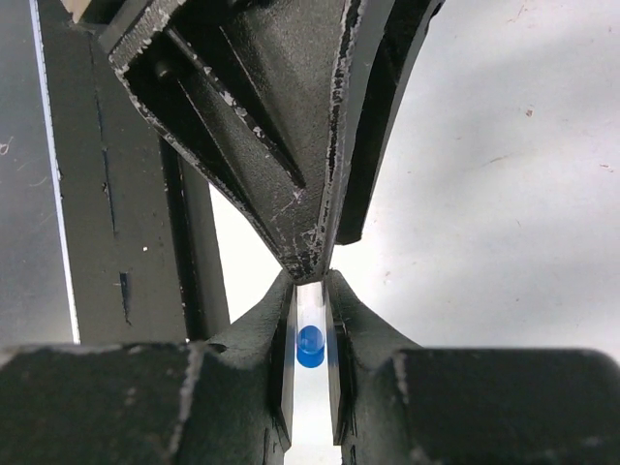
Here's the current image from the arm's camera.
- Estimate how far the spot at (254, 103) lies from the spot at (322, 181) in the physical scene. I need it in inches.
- Looks like 1.1 inches.
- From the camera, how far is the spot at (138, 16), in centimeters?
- 8.8 centimeters.
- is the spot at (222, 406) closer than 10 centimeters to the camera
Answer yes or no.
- yes
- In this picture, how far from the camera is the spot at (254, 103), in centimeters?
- I'd estimate 10.0 centimeters.
